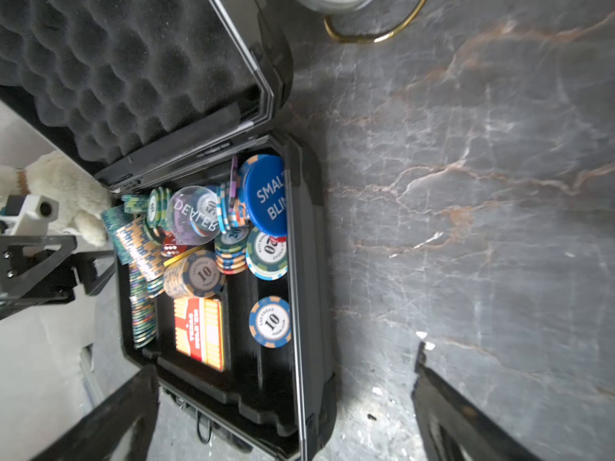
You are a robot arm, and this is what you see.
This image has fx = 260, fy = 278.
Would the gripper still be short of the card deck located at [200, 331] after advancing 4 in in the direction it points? yep
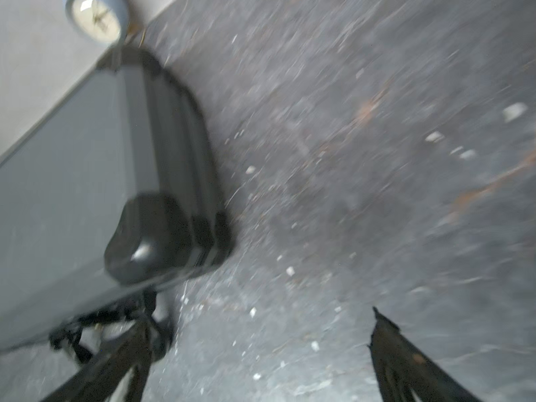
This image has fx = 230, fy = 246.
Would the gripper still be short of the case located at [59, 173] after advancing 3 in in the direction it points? yep
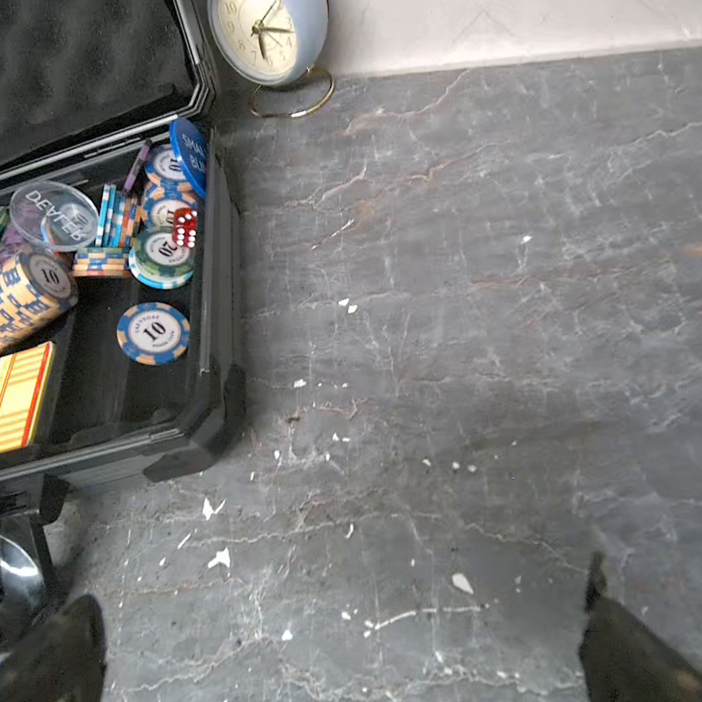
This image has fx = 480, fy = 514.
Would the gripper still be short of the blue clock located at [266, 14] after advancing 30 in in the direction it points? nope
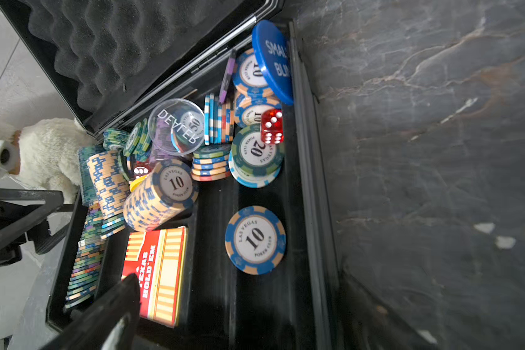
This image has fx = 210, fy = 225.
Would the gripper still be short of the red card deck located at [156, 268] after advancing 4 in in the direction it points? nope
